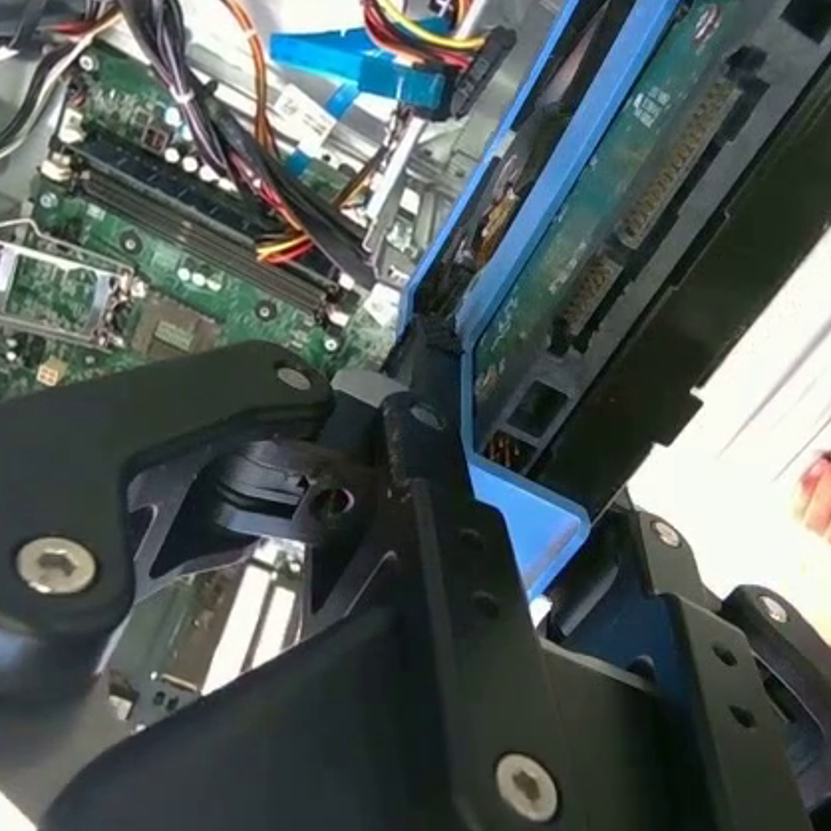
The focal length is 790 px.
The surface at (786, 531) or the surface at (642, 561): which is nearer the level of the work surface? the surface at (786, 531)
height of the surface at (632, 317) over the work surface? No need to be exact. 300 millimeters
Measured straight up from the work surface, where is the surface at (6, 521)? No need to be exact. 355 millimeters
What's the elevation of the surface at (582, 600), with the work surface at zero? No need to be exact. 312 millimeters
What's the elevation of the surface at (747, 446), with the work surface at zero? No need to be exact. 0 millimeters
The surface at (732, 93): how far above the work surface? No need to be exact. 298 millimeters
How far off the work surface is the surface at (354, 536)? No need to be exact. 324 millimeters
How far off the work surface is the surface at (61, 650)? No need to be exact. 365 millimeters
